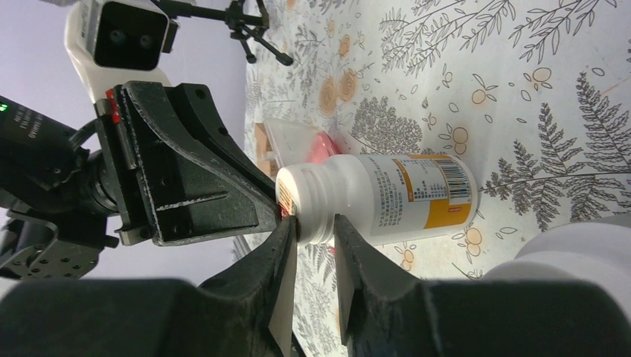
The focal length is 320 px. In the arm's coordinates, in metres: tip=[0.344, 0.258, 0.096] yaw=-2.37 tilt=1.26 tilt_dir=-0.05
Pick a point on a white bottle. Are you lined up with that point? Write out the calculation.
White bottle: at (404, 196)
Spot straight below the gripper: (466, 204)
Offset right in the picture ≈ 0.008 m (measured in the arm's xy plane; from this camera angle, the point appears left of the landing spot)
Offset up in the picture ≈ 0.010 m
Picture right, in the arm's axes = (cos(yaw), sin(yaw)) = (cos(-2.37), sin(-2.37)) = (-0.717, -0.697)
Picture up, in the arm's axes = (-sin(yaw), cos(yaw)) = (0.697, -0.717)
Move = offset right × picture right + offset up × picture up = 0.008 × (-0.717, -0.697) + 0.010 × (0.697, -0.717) = (0.001, -0.013) m
Target = tip + move = (0.344, 0.258) + (0.001, -0.013) = (0.345, 0.245) m
Length of the move = √(0.001² + (-0.013)²) = 0.013 m
Lined up (within 0.02 m)? 0.013 < 0.02, so yes
